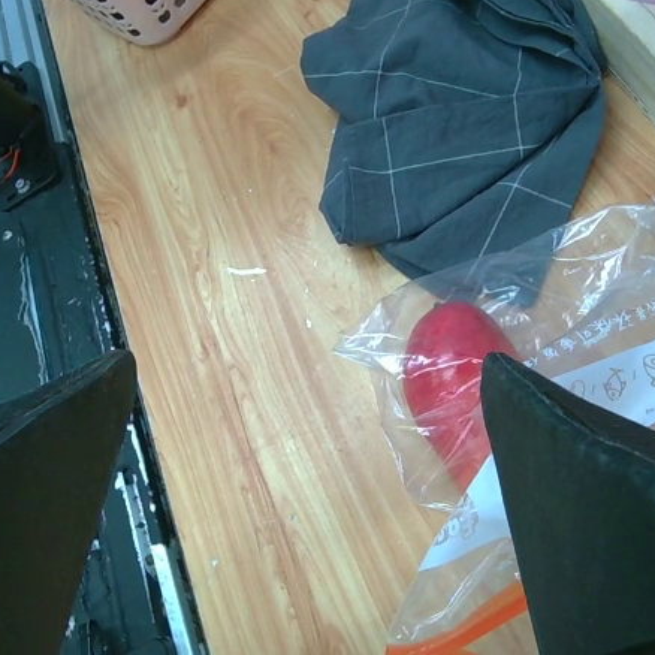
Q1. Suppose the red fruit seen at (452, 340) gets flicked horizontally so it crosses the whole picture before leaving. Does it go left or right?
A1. left

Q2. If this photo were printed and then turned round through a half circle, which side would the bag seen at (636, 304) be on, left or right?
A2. left

